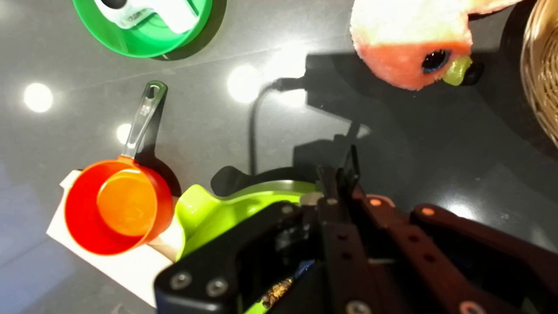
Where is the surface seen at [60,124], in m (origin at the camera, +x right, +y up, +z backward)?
(-0.241, 0.036, -0.352)

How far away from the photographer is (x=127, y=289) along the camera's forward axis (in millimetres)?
391

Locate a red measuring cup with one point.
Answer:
(118, 207)

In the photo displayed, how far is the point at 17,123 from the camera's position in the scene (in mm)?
361

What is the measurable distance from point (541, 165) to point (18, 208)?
1.846ft

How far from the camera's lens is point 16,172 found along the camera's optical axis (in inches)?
14.85

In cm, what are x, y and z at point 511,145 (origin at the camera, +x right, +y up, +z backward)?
(20.8, 1.0, -28.7)

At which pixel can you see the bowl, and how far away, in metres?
(206, 218), 0.261 metres

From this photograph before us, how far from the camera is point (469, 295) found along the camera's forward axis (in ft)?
0.240

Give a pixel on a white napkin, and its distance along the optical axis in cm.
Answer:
[109,273], 38.8 cm

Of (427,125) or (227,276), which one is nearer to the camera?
(227,276)

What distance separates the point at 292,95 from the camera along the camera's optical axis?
1.009 ft

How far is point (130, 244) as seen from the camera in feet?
1.079

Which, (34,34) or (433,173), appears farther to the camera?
(34,34)

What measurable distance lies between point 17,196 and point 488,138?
51.6 cm

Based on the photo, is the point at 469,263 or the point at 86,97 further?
the point at 86,97

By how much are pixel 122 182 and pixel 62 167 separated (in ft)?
0.270

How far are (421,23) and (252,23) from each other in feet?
0.497

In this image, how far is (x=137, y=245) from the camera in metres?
0.300

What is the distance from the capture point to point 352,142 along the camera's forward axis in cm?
30.9
